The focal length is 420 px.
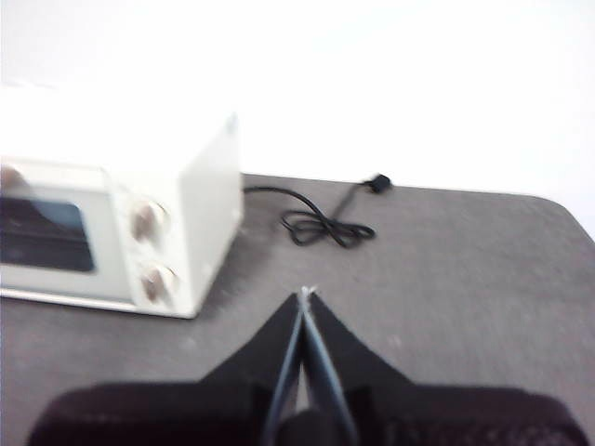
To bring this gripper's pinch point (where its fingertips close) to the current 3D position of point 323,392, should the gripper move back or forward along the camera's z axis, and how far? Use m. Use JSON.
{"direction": "back", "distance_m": 0.042}

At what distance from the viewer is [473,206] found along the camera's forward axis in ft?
2.373

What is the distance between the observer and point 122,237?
39.6 cm

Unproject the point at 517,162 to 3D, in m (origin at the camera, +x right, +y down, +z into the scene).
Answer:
(0.365, -0.102, 0.724)

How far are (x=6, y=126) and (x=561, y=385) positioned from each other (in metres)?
0.587

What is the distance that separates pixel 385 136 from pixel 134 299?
48.8 cm

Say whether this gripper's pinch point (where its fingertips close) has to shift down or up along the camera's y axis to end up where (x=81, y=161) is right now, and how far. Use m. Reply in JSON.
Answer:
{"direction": "up", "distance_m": 0.077}

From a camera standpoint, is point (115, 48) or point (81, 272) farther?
point (115, 48)

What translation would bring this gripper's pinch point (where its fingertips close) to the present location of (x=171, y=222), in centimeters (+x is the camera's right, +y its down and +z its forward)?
(-12.1, -2.5, 24.8)

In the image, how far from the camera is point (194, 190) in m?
0.398

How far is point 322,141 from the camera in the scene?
75.2 centimetres

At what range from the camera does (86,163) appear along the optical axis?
13.94 inches

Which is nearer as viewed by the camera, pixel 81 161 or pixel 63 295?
pixel 81 161

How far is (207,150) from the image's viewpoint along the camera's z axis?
420mm

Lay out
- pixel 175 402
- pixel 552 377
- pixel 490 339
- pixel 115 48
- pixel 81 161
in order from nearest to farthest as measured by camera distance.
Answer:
pixel 175 402 < pixel 81 161 < pixel 552 377 < pixel 490 339 < pixel 115 48

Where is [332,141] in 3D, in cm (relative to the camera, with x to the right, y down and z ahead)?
(4.9, -14.3, 74.9)

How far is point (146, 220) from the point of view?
0.371m

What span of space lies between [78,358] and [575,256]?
2.141 ft

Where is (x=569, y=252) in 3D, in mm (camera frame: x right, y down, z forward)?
(390, 45, 621)

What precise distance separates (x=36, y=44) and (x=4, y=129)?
17.89 inches

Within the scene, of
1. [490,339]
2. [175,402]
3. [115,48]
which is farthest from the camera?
[115,48]

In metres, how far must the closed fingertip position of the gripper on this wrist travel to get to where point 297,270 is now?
0.423

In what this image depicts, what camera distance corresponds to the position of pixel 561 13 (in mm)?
604

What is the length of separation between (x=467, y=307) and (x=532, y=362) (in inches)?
3.61

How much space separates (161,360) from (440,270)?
0.367 metres

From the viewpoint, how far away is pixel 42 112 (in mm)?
412
